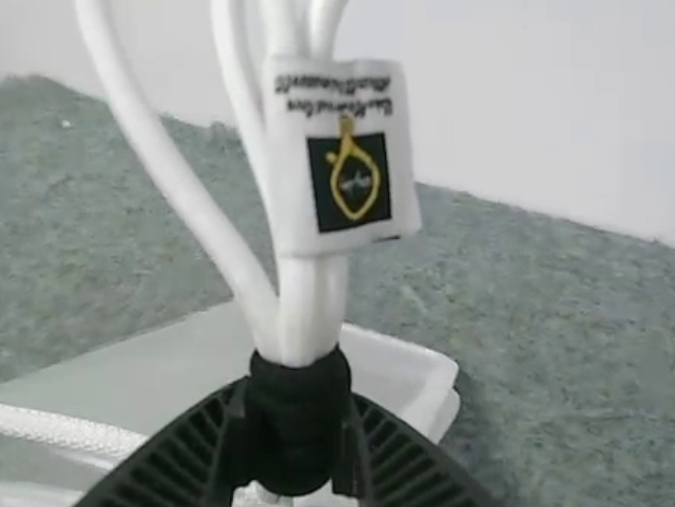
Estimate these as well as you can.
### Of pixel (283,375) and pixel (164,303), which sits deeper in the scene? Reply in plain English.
Pixel (164,303), by depth.

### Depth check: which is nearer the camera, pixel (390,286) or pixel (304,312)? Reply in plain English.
Pixel (304,312) is closer.

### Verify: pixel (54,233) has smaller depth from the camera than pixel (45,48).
Yes

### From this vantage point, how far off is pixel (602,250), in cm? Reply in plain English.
Around 50.3 cm.

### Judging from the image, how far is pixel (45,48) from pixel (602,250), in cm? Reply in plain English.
My estimate is 60.3 cm.

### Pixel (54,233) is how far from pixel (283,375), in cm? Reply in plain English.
Roughly 47.5 cm.

